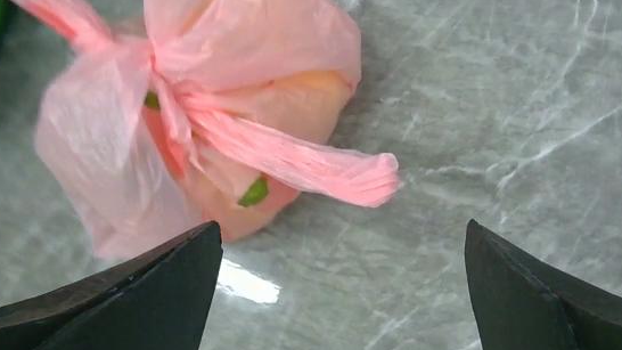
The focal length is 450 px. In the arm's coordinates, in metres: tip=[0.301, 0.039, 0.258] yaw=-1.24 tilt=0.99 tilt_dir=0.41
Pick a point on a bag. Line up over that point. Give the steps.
Bag: pixel (228, 32)
Going straight down, the gripper lands at: (387, 229)
Offset right in the picture ~ -0.095 m
Offset up in the picture ~ 0.129 m
Picture right, in the arm's axes = (cos(yaw), sin(yaw)) = (cos(-1.24), sin(-1.24)) = (0.325, -0.946)
Picture up, in the arm's axes = (-sin(yaw), cos(yaw)) = (0.946, 0.325)
Move = offset right * picture right + offset up * picture up = -0.095 * (0.325, -0.946) + 0.129 * (0.946, 0.325) = (0.091, 0.132) m
Target = tip + move = (0.301, 0.039) + (0.091, 0.132) = (0.392, 0.171) m
Distance to move = sqrt(0.091**2 + 0.132**2) = 0.160 m
Lined up before moving (within 0.02 m)? 0.160 >= 0.02, so no
